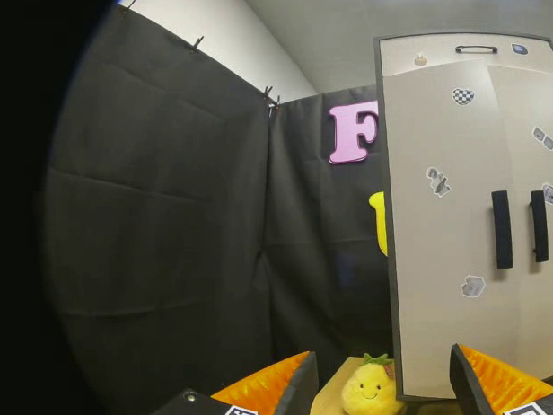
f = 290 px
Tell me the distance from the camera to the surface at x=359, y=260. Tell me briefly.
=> Looks like 4.0 ft.
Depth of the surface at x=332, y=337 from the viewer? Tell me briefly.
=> Looks like 4.1 ft.
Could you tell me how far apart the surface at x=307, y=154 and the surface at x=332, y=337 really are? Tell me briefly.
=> 3.4 ft or so.
